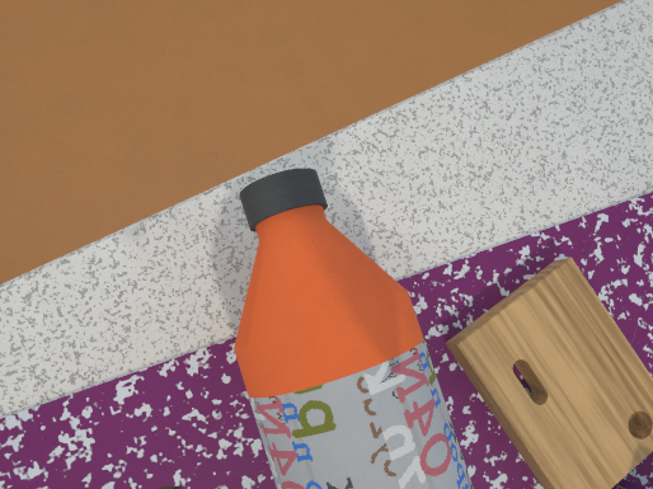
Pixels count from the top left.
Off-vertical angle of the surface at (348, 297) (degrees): 58
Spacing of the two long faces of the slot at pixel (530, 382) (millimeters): 8
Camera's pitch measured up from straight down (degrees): 13
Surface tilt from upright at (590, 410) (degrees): 90
